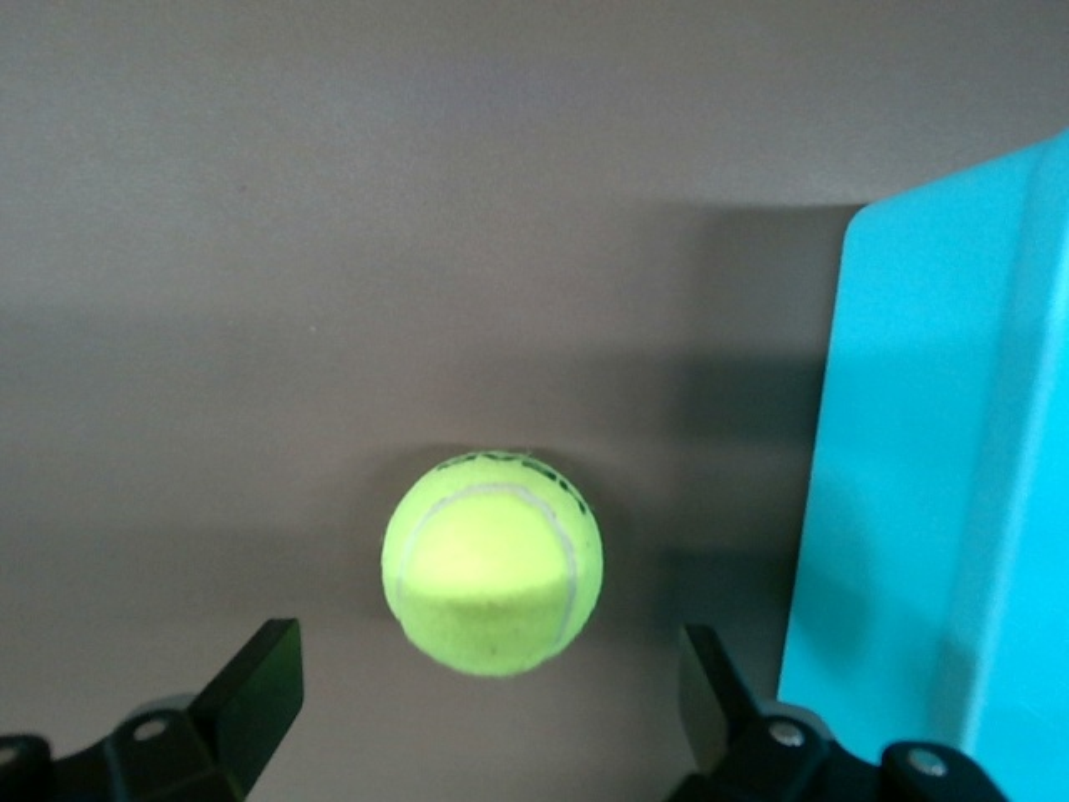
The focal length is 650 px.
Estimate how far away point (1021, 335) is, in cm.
12.9
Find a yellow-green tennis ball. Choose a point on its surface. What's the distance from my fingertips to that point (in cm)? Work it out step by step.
Where the fingertips would meet: at (496, 639), depth ≈ 16.4 cm
Yellow-green tennis ball: at (491, 550), depth ≈ 16.4 cm
Forward = object depth - fingertip depth = 16.4 - 16.4 = 0.0 cm
Right of the fingertips ≈ -0.1 cm
Down from the fingertips ≈ -2.3 cm
Distance = √(forward² + right² + down²) = √(0.0² + (-0.1)² + (-2.3)²) = 2.3 cm
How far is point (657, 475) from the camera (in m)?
0.229
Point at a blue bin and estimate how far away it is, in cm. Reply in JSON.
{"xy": [929, 630], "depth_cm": 15.3}
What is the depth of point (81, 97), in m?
0.195
